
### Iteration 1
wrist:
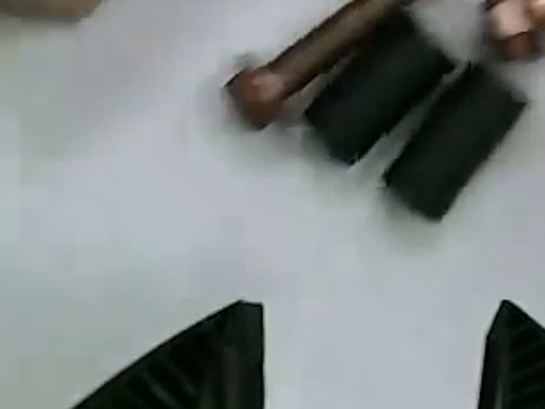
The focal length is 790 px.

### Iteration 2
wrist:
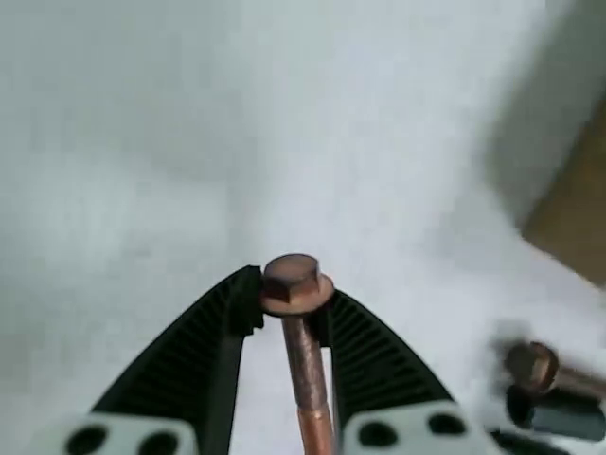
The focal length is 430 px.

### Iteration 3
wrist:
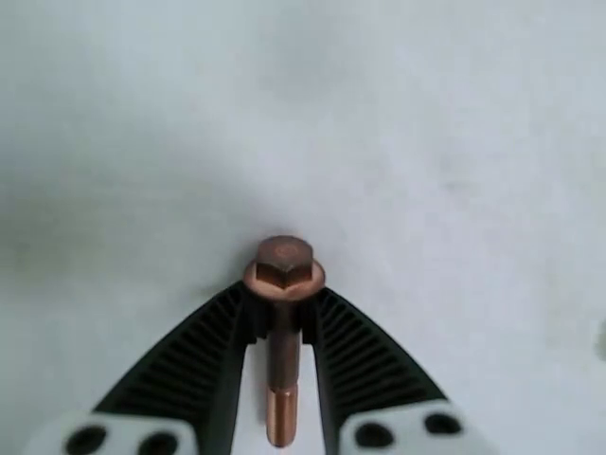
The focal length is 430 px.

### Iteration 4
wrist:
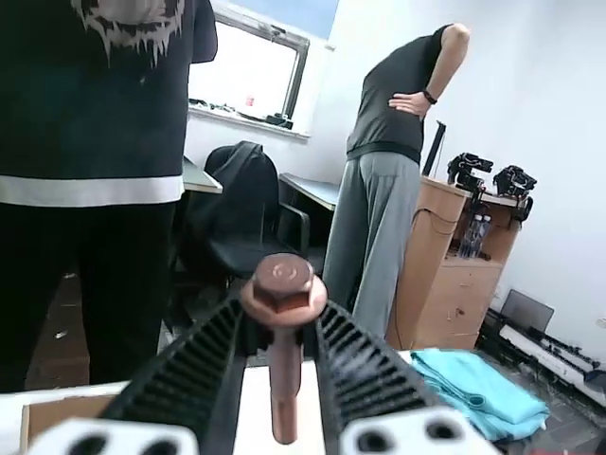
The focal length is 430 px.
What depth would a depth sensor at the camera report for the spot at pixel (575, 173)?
2397 millimetres.

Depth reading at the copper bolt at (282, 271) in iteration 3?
114 millimetres.

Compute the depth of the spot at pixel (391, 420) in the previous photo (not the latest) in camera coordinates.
76 millimetres.

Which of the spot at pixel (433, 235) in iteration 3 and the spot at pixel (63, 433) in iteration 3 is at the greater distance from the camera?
The spot at pixel (433, 235) in iteration 3.

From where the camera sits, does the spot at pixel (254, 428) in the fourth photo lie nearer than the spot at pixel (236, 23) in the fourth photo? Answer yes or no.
Yes.

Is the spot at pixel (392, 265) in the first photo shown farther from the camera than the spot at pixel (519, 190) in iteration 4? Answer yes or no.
No.

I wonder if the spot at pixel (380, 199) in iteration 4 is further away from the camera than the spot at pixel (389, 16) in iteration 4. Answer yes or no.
No.

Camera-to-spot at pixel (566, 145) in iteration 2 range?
154 millimetres.

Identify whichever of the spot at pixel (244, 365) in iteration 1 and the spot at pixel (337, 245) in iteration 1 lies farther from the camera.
The spot at pixel (337, 245) in iteration 1.

